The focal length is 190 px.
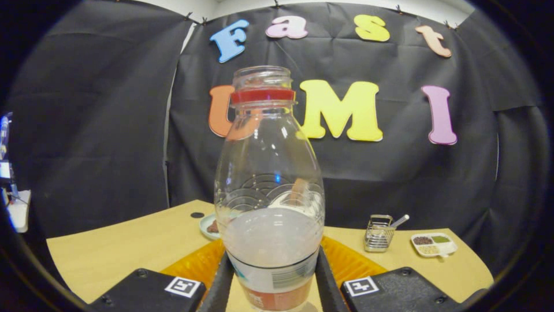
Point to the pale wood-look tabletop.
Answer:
(118,257)

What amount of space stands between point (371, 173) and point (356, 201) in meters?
0.133

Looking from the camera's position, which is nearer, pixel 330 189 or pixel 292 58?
pixel 330 189

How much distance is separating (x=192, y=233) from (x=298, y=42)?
3.391 feet

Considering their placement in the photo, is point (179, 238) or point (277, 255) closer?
point (277, 255)

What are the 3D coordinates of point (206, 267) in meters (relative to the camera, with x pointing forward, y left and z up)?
(0.090, 0.043, -0.077)

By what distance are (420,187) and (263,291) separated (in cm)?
74.2

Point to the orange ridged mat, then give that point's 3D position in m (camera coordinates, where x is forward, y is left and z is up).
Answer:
(354,263), at (0.090, -0.048, -0.074)

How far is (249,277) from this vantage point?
9.6 centimetres

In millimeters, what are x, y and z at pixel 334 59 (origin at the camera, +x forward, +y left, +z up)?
(727, -259, 502)

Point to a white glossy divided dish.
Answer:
[434, 244]

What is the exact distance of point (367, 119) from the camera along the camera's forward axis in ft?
2.171

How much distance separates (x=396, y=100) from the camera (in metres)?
0.631

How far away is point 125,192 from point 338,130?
1.068 metres

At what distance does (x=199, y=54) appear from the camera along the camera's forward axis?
96.6 centimetres

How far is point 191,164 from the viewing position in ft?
3.001

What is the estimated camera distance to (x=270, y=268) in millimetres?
90

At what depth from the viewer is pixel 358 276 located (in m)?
0.076

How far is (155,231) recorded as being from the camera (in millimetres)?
456

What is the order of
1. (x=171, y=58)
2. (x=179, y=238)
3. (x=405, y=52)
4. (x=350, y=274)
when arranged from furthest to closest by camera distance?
1. (x=171, y=58)
2. (x=405, y=52)
3. (x=179, y=238)
4. (x=350, y=274)
